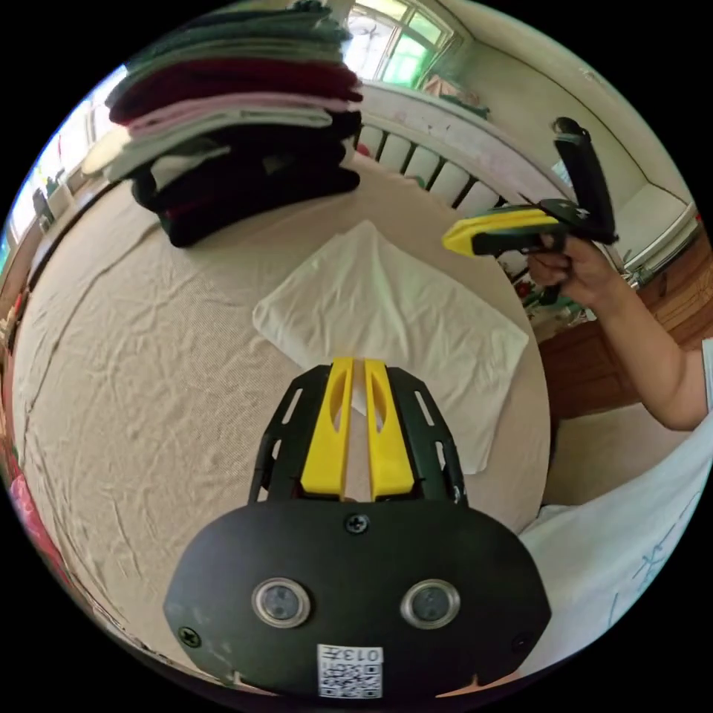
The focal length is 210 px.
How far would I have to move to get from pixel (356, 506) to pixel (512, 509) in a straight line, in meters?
My estimate is 0.364 m.
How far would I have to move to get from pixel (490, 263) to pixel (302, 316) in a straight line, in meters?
My estimate is 0.426 m.
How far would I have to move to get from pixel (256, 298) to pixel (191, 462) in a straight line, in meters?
My estimate is 0.198 m.
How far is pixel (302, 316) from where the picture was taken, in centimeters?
Looks like 23.6 cm.
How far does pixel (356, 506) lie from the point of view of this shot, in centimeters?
About 5.0 cm.
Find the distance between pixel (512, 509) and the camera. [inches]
9.2 in from the camera.
